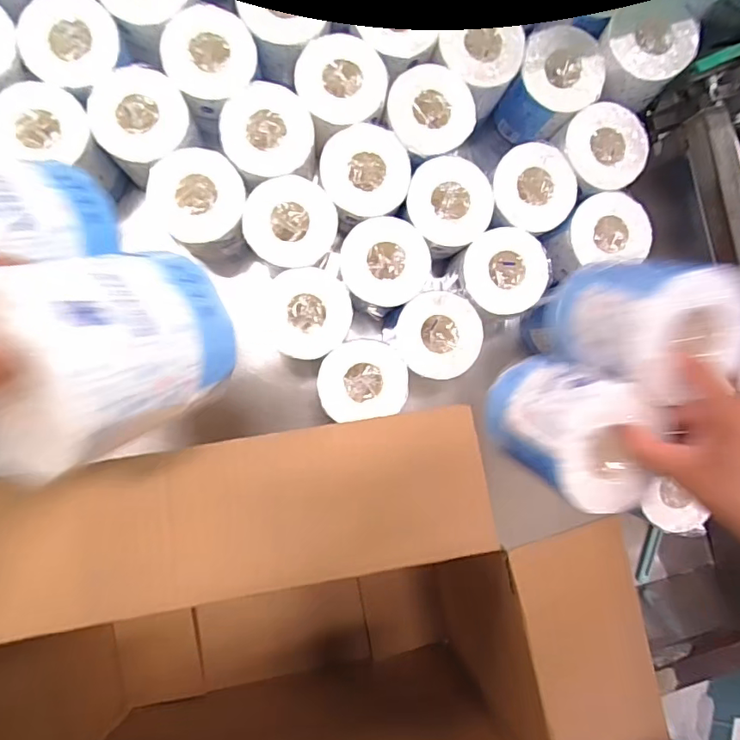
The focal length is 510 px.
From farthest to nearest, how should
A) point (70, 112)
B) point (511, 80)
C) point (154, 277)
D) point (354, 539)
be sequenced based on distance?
1. point (511, 80)
2. point (70, 112)
3. point (354, 539)
4. point (154, 277)

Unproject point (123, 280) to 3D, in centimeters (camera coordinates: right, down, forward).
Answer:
(-12.4, -4.5, 25.6)

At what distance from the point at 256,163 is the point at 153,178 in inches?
4.24

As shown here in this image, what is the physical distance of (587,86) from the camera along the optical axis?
59.2 cm

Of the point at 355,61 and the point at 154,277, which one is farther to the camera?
the point at 355,61

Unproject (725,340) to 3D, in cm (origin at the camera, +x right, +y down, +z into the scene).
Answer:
(25.6, -2.1, 36.5)

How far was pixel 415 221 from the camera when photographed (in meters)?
0.57

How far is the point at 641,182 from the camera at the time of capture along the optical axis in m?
0.69

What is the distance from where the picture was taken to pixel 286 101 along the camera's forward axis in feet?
1.80

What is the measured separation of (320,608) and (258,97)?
0.60 meters

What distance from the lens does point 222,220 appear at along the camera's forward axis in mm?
540

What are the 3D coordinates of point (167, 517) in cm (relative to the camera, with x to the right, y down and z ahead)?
(-13.7, 10.0, 34.3)

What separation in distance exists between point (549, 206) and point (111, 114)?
0.48m

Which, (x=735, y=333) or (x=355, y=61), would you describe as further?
(x=355, y=61)

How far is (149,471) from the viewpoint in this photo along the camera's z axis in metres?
0.35

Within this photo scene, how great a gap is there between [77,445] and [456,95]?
20.98 inches

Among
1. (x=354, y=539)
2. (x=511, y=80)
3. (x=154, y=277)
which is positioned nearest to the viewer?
(x=154, y=277)

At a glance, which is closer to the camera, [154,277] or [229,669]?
[154,277]

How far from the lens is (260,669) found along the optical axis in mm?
631

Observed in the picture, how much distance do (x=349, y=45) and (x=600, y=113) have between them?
0.30 m

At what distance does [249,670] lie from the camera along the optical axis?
2.065ft

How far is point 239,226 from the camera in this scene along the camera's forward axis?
0.54 meters

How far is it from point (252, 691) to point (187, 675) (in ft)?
0.27
